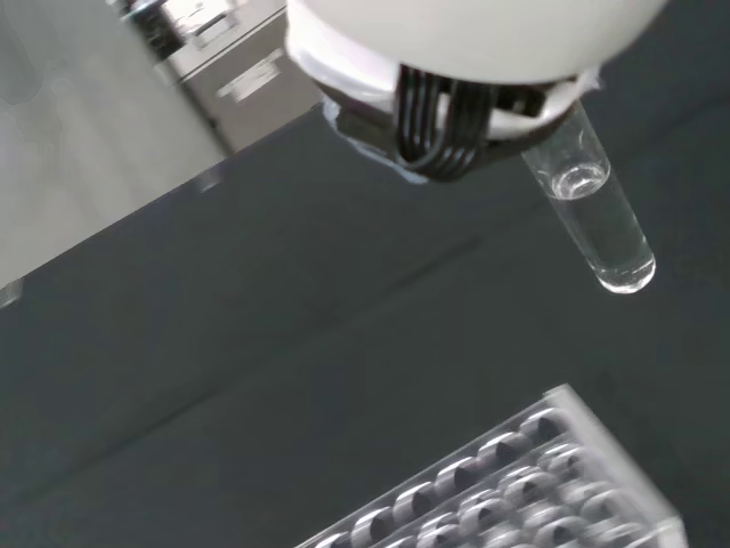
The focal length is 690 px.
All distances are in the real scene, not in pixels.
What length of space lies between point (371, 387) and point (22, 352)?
389mm

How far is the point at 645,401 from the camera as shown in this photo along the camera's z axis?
0.398 m

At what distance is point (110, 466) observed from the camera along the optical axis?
52.7cm

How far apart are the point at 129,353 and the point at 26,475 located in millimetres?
123

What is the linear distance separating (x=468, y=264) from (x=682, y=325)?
0.520ft

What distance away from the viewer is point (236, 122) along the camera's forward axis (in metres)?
2.170

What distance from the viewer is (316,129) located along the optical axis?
0.755 metres

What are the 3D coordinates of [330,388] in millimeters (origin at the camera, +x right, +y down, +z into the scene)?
(-27, 81, 495)

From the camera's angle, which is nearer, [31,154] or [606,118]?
[606,118]

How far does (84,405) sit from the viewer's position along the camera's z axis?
587mm

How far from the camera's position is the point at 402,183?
627 millimetres

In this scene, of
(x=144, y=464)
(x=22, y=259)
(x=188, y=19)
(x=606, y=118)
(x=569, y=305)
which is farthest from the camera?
(x=188, y=19)

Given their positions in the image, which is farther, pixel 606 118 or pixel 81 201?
pixel 81 201

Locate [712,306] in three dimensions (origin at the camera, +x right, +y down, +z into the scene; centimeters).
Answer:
(20.6, 1.9, 42.2)

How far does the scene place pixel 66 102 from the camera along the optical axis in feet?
4.234

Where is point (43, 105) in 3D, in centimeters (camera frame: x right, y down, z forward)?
(-58.7, -30.7, 127.3)

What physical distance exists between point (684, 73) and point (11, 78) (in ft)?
3.649

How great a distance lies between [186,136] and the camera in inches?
54.85

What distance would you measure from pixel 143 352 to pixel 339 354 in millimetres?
196

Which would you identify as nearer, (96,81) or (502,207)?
(502,207)

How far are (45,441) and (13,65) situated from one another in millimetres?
894

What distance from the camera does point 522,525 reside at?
0.332 metres

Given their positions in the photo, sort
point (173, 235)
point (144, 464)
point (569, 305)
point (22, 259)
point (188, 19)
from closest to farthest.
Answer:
point (569, 305), point (144, 464), point (173, 235), point (22, 259), point (188, 19)
